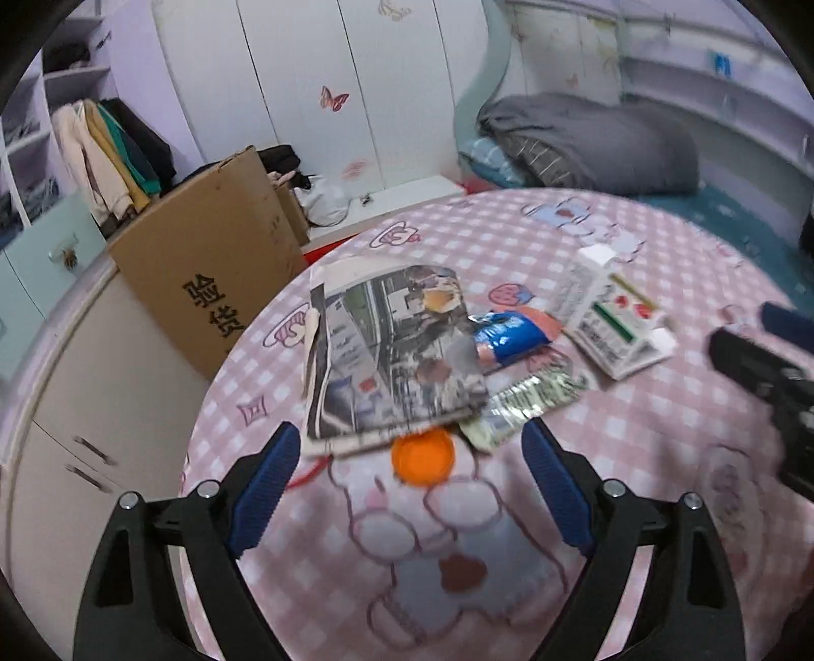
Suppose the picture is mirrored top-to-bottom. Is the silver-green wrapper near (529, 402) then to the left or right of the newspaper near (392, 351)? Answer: right
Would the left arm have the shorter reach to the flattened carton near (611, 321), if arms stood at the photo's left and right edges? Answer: no
